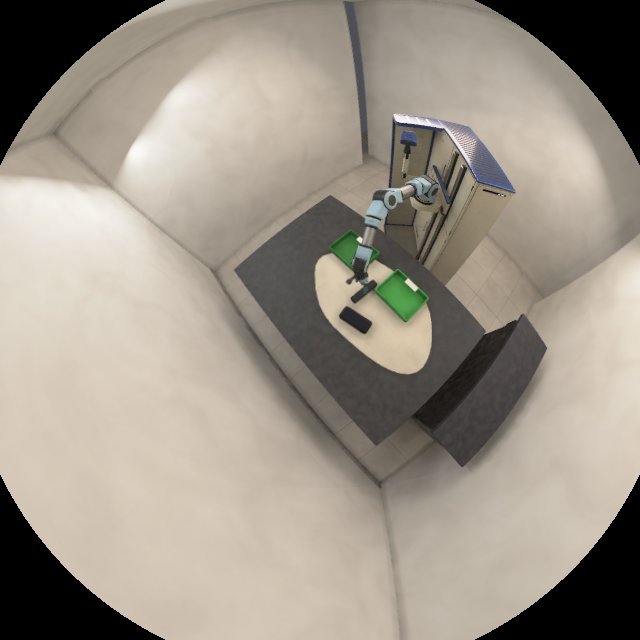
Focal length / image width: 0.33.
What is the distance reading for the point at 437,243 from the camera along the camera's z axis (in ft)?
4.464

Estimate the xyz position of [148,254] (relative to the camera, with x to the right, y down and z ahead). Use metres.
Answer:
(-1.183, -0.452, 1.096)

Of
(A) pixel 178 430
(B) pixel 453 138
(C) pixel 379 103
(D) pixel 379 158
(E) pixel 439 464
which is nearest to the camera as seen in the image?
(A) pixel 178 430

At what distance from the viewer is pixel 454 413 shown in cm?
94.3

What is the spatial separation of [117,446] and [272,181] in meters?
2.646

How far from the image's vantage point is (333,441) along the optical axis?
1708 mm

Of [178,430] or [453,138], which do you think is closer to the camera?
[178,430]

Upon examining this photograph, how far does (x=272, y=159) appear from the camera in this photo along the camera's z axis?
1.847m

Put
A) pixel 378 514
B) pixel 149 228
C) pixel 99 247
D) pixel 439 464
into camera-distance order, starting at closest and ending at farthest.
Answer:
pixel 99 247
pixel 378 514
pixel 439 464
pixel 149 228

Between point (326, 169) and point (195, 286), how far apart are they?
7.415 ft

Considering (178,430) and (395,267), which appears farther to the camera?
(395,267)

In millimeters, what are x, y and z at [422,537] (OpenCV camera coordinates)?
(571, 1212, 644)

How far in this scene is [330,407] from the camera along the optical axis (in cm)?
191.5

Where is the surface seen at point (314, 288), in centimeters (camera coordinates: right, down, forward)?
(-3.6, -20.7, 139.9)

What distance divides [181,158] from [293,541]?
2568 mm

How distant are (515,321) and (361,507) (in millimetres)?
1645

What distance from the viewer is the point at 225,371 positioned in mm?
1115

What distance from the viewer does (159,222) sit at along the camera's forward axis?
153.2 cm

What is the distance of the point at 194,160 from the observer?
131.7cm

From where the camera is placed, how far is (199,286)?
5.588ft

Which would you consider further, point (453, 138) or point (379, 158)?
point (379, 158)

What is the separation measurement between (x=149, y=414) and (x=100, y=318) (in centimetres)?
38.3

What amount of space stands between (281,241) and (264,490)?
5.131 ft
